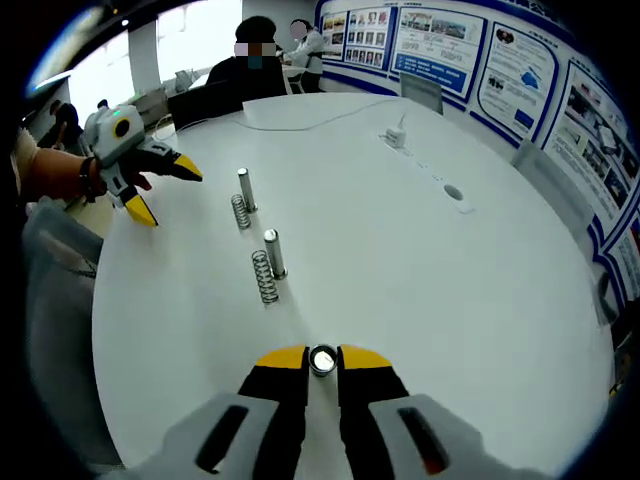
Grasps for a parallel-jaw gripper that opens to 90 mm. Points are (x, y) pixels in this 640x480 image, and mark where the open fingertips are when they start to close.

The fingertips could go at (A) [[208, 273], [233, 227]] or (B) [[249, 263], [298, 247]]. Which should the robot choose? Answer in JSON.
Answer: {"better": "B", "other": "misses"}

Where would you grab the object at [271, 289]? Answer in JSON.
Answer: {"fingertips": [[245, 266], [303, 247]]}

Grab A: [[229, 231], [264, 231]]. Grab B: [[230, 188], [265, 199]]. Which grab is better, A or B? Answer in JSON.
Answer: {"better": "B", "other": "misses"}

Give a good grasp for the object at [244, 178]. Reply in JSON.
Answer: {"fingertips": [[230, 205], [257, 180]]}

